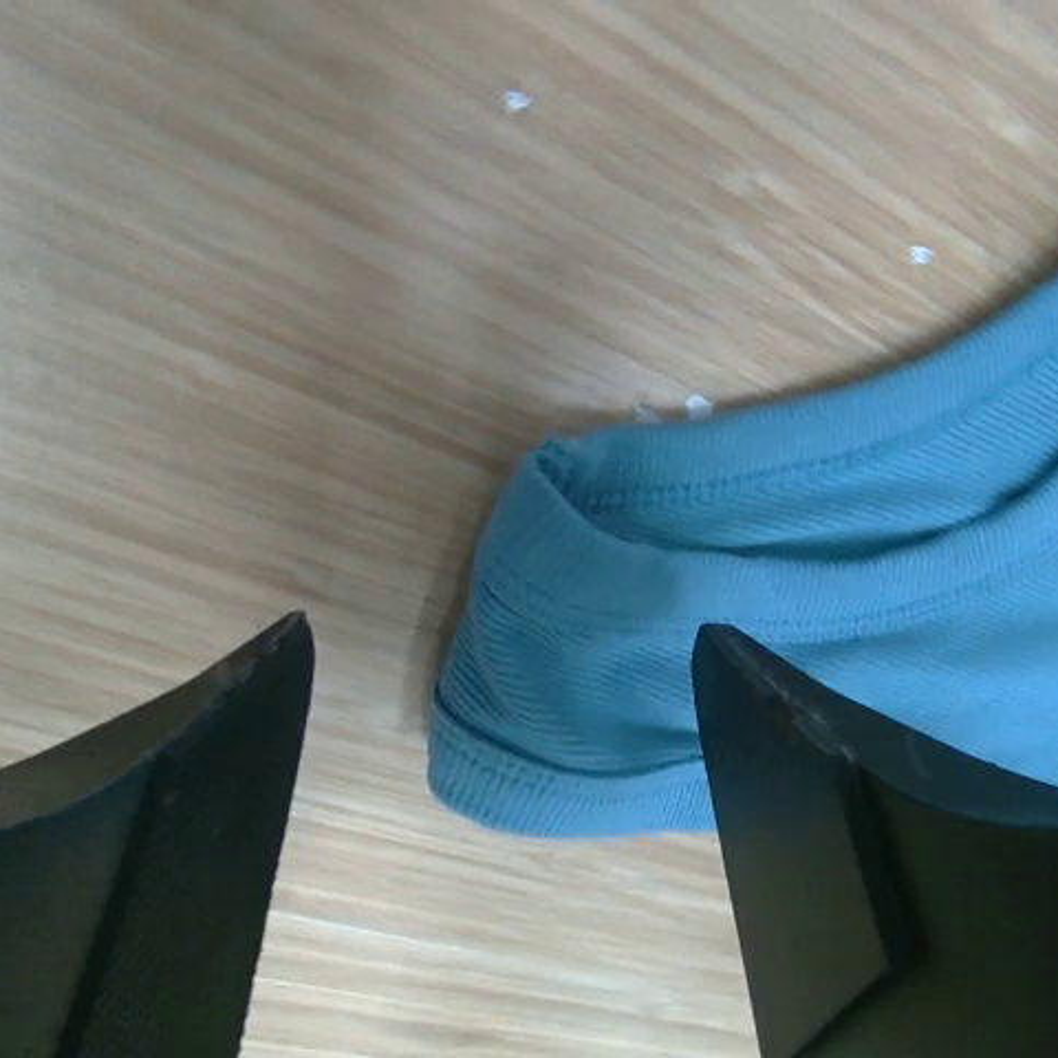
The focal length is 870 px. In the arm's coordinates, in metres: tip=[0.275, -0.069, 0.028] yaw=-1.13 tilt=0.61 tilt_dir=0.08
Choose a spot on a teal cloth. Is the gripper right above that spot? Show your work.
Teal cloth: pixel (979, 534)
Going straight down, the gripper lands at: (502, 627)
Gap right in the image ≈ 0.108 m
Gap up in the image ≈ 0.006 m
Image right, in the arm's axes = (cos(yaw), sin(yaw)) = (cos(-1.13), sin(-1.13)) = (0.427, -0.904)
Image up, in the arm's axes = (-sin(yaw), cos(yaw)) = (0.904, 0.427)
Move = gap right * image right + gap up * image up = 0.108 * (0.427, -0.904) + 0.006 * (0.904, 0.427) = (0.052, -0.095) m
Target = tip + move = (0.275, -0.069) + (0.052, -0.095) = (0.327, -0.164) m
Distance to move = sqrt(0.052^2 + (-0.095)^2) = 0.108 m
Lined up (within 0.02 m)? 0.108 >= 0.02, so no
